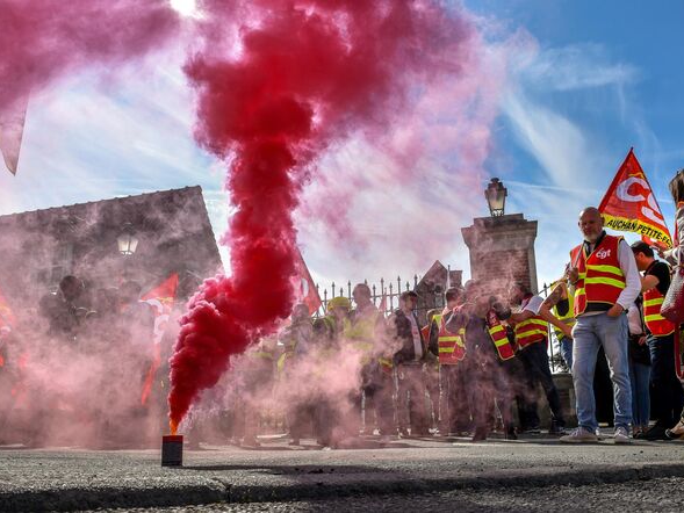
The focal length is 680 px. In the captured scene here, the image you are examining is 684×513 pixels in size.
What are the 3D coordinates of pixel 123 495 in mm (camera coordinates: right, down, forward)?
(-754, 825, 2376)

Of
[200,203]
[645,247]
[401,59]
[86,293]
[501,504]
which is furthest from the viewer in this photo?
[200,203]

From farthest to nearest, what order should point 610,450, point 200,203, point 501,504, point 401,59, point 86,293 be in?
point 200,203
point 86,293
point 401,59
point 610,450
point 501,504

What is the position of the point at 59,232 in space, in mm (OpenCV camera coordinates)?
(-8609, -727, 21050)

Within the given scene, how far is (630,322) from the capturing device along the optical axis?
24.7ft

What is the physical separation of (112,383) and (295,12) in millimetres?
5153

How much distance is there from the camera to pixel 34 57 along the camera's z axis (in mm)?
5440

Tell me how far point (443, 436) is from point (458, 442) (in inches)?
65.8

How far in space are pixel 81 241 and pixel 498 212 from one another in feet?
51.0

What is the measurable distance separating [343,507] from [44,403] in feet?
22.4

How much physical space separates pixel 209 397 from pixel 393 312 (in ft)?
8.12

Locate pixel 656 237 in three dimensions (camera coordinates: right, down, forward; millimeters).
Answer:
(4482, -273, 9535)

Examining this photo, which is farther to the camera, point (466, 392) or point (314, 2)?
point (466, 392)

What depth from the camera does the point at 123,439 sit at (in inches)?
309

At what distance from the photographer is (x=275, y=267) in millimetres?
5317

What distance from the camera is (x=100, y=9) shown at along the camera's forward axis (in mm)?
5442

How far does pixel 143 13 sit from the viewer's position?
217 inches

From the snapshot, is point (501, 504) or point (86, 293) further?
point (86, 293)

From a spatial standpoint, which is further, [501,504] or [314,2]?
[314,2]

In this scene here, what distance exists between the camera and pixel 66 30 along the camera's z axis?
5411 millimetres

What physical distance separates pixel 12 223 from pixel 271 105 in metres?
9.46

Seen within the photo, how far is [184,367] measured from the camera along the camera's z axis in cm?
455

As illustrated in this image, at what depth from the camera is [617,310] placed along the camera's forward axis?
5.65 meters
